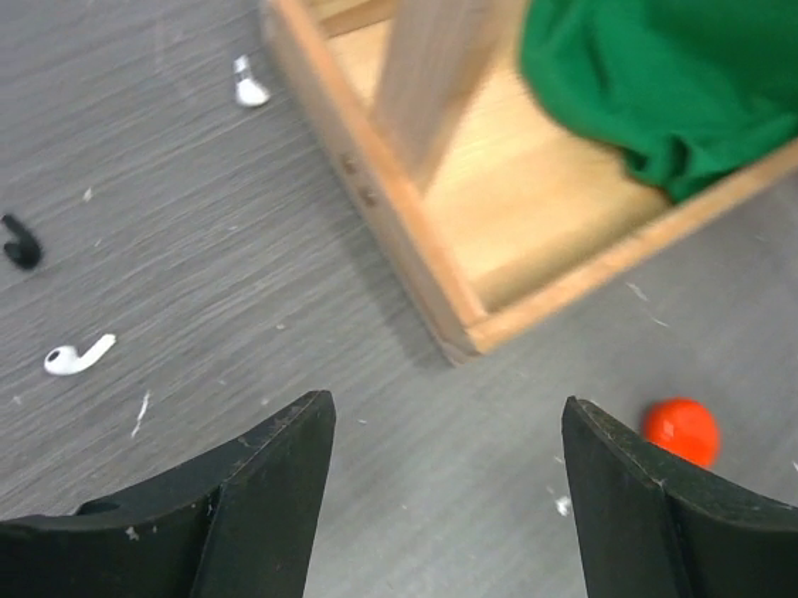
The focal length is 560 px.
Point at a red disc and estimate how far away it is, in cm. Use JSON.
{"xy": [678, 425], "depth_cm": 34.4}
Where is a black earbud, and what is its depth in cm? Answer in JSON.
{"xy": [23, 251], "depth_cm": 27.4}
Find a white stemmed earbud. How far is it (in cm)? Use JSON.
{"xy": [61, 362], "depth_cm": 27.2}
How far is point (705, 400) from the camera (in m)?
0.377
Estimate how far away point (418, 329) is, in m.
0.332
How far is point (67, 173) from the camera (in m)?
0.295
